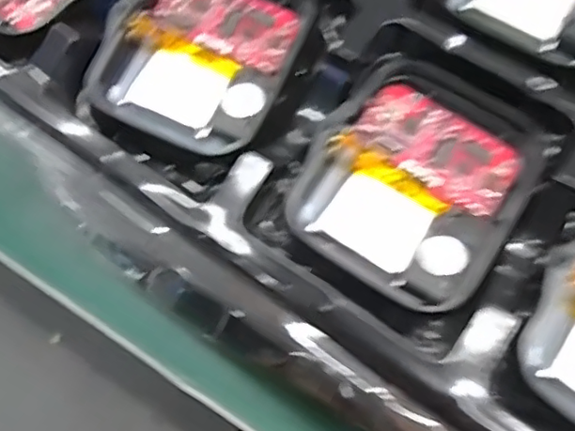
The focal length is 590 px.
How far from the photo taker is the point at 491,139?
0.371 ft

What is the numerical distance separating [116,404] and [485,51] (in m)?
1.018

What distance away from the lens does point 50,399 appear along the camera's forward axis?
100.2 centimetres

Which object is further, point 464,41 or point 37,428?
point 37,428

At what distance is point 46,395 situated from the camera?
1004mm

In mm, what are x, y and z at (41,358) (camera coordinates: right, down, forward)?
(-415, 241, 1007)

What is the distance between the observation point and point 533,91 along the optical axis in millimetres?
113

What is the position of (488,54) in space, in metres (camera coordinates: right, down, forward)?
(0.040, -0.032, 0.116)

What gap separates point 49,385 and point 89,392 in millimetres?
68

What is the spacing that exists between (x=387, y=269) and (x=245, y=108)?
0.042m

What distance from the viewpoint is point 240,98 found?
11.9 cm

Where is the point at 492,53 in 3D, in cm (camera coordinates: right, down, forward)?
(4.1, -3.2, 11.6)

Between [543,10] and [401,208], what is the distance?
0.052 meters

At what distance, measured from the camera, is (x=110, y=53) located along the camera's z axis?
0.122m

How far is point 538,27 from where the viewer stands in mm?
119

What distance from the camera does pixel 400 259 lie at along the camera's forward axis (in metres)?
0.108

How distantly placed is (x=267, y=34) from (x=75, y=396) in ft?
3.315

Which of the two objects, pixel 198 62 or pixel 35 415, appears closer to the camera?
pixel 198 62

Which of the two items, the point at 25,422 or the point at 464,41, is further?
the point at 25,422

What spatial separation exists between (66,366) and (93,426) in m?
0.111

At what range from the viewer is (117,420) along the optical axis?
1007mm
